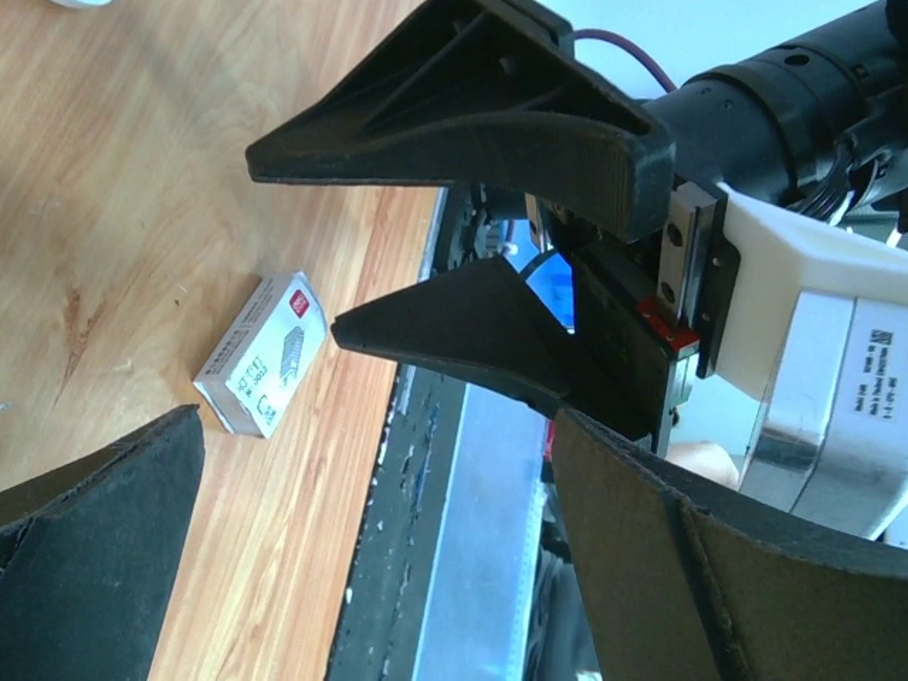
1. Do you know how far the fingertips are from the small white staple box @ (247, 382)? Reply in plain English.
About 2.7 inches from the small white staple box.
